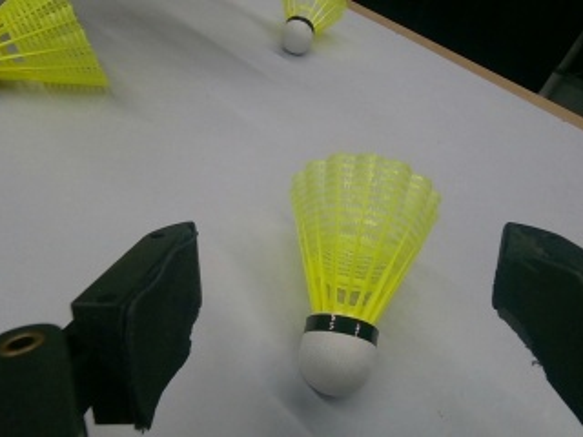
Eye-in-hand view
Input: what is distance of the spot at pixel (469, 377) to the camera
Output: It's roughly 158 mm from the lens.
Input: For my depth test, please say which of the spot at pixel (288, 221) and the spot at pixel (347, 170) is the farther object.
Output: The spot at pixel (288, 221) is more distant.
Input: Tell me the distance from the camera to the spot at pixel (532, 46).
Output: It's about 1412 mm away.
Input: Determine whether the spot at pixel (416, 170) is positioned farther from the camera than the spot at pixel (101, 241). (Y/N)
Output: Y
